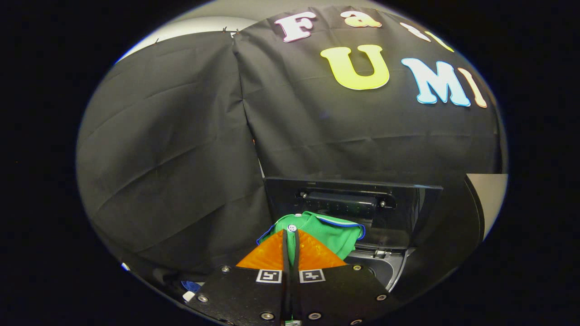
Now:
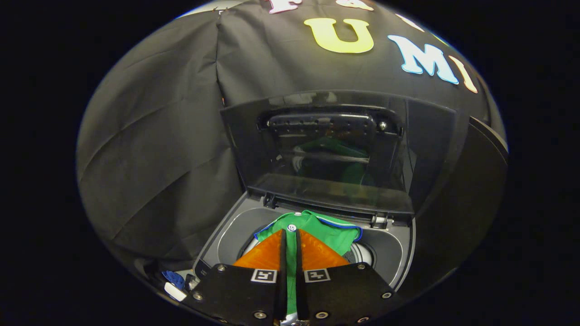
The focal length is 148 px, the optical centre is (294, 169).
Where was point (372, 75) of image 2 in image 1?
[389, 113]
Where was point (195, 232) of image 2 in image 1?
[225, 255]
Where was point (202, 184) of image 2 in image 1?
[236, 216]
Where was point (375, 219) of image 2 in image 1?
[377, 252]
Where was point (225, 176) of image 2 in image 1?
[258, 210]
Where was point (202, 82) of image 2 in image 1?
[233, 123]
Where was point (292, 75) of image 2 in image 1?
[317, 119]
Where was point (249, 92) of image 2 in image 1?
[278, 136]
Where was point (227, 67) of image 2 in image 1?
[254, 107]
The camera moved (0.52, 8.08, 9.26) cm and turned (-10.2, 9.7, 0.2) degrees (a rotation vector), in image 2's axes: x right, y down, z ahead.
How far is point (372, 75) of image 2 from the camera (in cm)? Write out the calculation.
Same point in image 1: (389, 113)
Lens distortion: too large to triangulate
Depth ~ 46.3 cm
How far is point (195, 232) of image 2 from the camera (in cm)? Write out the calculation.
Same point in image 1: (225, 255)
Lens distortion: too large to triangulate
Depth ~ 57.7 cm
